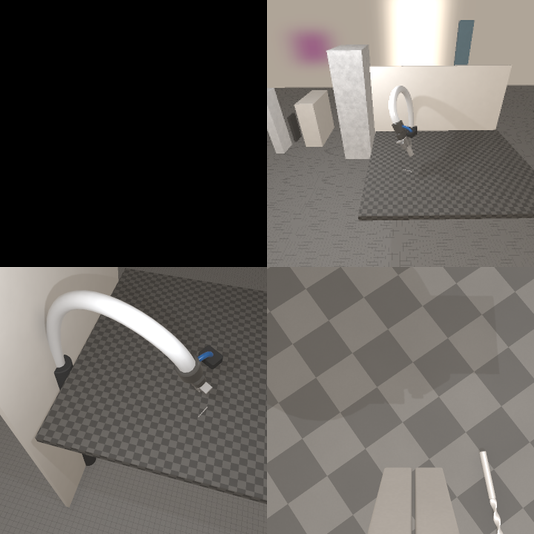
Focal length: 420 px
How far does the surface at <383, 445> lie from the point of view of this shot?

The camera is 21.0cm from the surface at <383, 445>.

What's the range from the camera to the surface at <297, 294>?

About 23.1cm.

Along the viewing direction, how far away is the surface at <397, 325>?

Its depth is about 22.5cm.

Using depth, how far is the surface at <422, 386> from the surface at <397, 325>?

~3.6cm

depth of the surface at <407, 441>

Roughly 21.0cm from the viewpoint.

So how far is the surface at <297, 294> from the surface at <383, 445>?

approx 9.5cm

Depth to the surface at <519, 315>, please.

It's 22.2cm away.

